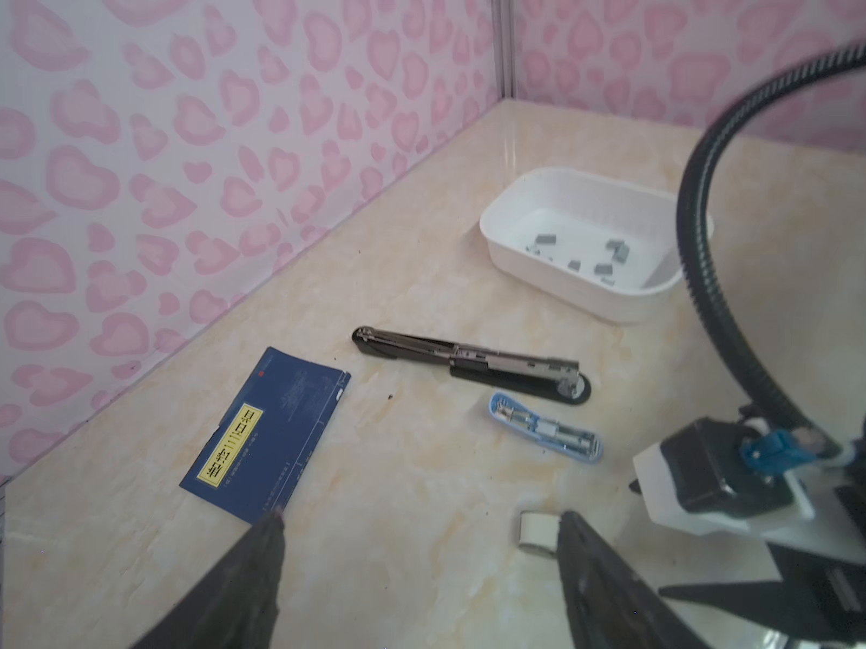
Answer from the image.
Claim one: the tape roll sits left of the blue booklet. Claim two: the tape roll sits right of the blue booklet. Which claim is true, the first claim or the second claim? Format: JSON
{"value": "the second claim"}
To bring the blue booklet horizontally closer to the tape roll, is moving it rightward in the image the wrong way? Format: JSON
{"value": "no"}
